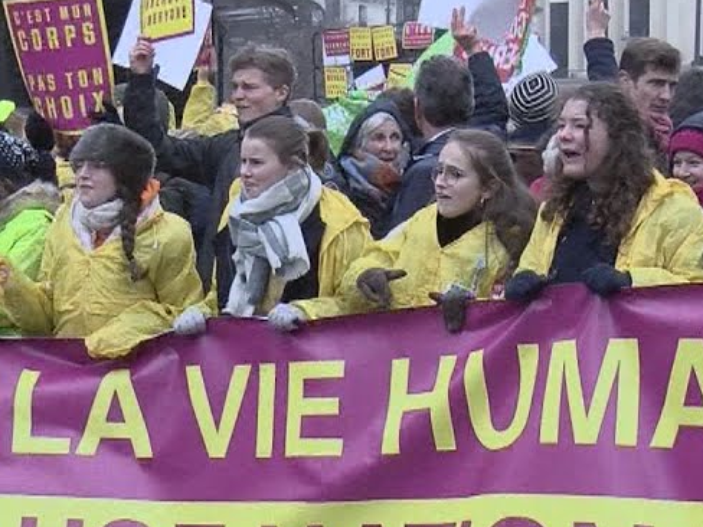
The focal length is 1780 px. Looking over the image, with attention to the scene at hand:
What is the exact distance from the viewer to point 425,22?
9.44 meters

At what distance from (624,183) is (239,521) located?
1504 mm

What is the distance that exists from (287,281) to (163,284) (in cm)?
40

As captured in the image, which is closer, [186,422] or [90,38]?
[186,422]

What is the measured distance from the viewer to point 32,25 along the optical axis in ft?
27.9

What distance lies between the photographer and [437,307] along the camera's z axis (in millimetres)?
5130

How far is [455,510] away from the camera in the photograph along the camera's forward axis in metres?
5.02

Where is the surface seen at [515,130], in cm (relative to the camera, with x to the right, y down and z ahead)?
(74, -60, 815)

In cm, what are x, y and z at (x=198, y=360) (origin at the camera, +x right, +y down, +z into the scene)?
(-47, 30, 548)

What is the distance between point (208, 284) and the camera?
22.3 ft

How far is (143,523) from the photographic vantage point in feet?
17.8

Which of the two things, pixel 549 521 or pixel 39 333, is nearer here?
pixel 549 521

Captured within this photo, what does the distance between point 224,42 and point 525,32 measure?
29.2 meters

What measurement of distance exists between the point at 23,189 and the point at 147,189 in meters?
0.60

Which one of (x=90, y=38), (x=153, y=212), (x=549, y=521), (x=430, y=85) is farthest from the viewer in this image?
(x=90, y=38)

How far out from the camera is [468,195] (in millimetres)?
5406

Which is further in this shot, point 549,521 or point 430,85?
point 430,85

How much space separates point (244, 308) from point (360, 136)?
1645 millimetres

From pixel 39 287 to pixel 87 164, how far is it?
47cm

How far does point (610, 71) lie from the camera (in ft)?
26.7

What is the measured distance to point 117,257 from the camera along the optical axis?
18.8 ft

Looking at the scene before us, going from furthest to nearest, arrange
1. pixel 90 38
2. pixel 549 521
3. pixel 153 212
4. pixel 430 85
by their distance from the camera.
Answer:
1. pixel 90 38
2. pixel 430 85
3. pixel 153 212
4. pixel 549 521

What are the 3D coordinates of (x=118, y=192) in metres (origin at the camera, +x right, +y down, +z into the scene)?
(-0.74, -0.23, 5.66)
